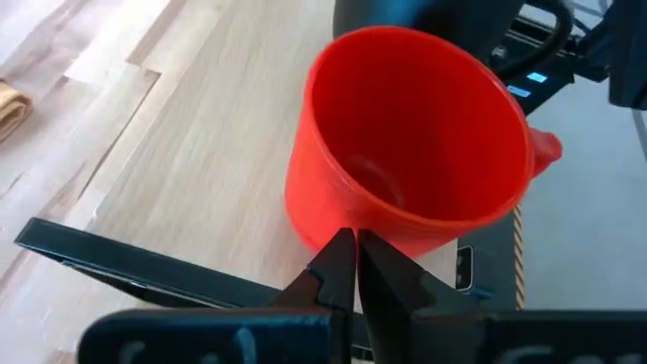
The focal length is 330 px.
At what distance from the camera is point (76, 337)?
25.9 cm

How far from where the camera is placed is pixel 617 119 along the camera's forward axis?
2039 millimetres

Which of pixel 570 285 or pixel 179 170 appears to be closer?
pixel 179 170

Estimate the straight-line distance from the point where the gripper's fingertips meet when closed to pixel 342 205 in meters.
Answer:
0.013

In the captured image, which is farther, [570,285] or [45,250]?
[570,285]

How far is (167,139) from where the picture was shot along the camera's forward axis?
0.622 feet

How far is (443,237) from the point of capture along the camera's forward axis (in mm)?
108

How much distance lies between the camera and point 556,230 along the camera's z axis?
1.549 meters

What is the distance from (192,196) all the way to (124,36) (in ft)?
1.081

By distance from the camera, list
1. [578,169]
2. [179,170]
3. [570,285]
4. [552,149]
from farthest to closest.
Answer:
[578,169], [570,285], [179,170], [552,149]

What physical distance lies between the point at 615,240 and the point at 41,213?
7.075ft

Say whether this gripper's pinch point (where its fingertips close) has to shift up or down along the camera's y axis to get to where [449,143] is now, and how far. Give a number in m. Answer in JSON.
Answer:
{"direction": "up", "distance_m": 0.039}

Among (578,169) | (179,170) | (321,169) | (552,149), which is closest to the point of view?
(321,169)

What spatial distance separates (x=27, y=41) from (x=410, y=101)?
44.0cm

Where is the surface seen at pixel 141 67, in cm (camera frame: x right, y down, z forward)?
(-21.6, -13.8, 37.8)

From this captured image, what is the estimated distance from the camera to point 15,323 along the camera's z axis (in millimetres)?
254

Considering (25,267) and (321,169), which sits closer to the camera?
(321,169)

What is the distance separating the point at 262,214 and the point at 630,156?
252.7cm

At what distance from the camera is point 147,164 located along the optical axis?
18.1cm

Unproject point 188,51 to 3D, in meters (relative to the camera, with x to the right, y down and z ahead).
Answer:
(-0.171, -0.167, 0.404)

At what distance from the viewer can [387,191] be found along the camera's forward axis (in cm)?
18.1

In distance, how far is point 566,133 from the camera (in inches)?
73.57

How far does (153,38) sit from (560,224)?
1.820 meters

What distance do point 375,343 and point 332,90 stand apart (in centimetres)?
9.9

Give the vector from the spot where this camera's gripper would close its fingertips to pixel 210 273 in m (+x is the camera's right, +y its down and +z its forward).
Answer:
(-0.057, 0.017, 0.023)

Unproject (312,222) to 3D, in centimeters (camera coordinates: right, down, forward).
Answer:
(-0.6, 1.6, 14.0)

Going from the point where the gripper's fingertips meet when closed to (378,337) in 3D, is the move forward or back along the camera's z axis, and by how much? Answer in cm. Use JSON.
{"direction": "back", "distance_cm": 3.1}
